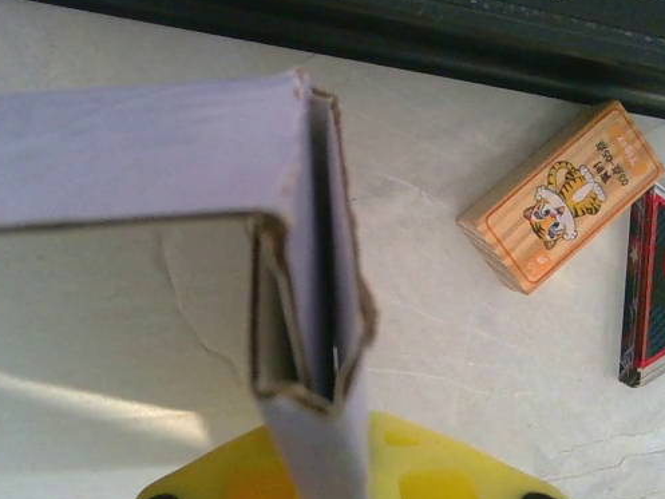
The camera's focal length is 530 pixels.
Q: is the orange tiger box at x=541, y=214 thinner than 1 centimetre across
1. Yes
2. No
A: 2
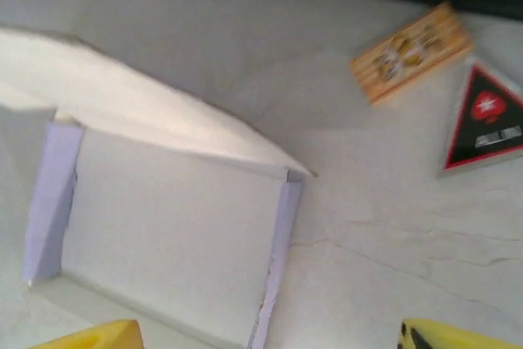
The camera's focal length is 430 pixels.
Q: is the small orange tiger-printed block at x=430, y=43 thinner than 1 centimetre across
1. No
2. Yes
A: 1
